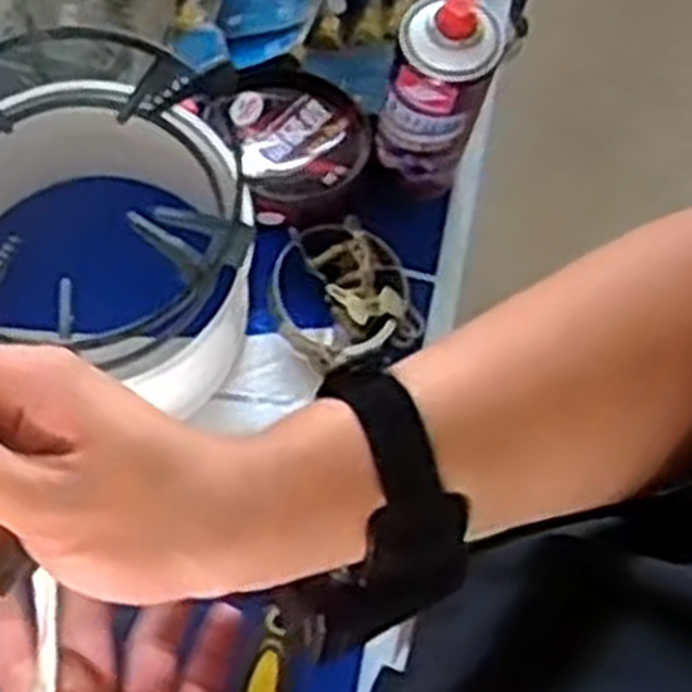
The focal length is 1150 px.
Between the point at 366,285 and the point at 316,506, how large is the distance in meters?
0.431

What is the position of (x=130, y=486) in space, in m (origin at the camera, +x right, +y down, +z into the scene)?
(-0.065, 0.042, 0.344)

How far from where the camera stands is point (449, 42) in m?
0.717

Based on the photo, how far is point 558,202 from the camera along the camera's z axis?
1841 mm

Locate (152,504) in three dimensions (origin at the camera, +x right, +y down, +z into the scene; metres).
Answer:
(-0.059, 0.048, 0.348)

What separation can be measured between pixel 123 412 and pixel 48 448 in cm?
2.6

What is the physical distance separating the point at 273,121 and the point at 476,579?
41.6 cm

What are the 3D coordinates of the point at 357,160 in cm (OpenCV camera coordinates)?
(0.7, -13.4, 82.9)

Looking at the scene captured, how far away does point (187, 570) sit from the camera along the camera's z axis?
36.0 centimetres

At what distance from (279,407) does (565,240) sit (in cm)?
114.6

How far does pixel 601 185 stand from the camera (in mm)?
1853

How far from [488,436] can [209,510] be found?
0.366ft

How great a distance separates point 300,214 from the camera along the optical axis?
80.3cm

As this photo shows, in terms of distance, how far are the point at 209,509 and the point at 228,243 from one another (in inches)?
11.84

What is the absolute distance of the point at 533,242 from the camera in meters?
1.825

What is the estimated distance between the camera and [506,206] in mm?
1816

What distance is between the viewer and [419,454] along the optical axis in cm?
39.4

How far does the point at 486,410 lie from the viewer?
16.43 inches
